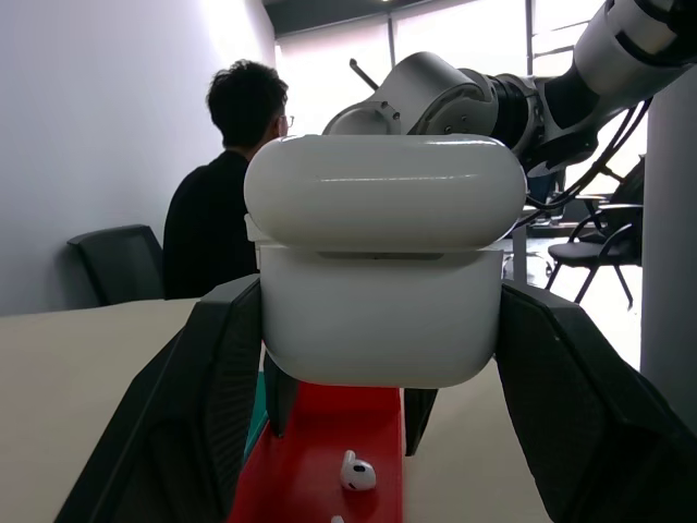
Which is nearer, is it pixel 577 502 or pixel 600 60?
pixel 577 502

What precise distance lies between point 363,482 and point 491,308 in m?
0.204

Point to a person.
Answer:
[224,206]

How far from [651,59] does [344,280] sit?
0.283m

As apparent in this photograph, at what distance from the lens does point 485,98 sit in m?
0.280

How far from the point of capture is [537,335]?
0.076 meters

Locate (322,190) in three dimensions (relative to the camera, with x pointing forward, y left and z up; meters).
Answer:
(0.078, 0.005, 0.013)

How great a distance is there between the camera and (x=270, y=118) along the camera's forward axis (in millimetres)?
1025

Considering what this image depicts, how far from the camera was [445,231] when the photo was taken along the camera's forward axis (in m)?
0.078

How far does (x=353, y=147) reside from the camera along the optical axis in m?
0.080

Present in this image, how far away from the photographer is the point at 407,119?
0.259 m

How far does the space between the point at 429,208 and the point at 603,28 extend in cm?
27.9

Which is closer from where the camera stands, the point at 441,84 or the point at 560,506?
the point at 560,506

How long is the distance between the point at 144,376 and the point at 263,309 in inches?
1.23

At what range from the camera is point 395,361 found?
8.8 cm

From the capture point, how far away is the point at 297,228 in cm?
8.0

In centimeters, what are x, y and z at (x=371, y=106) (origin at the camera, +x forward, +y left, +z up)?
(26.2, -1.4, 9.6)
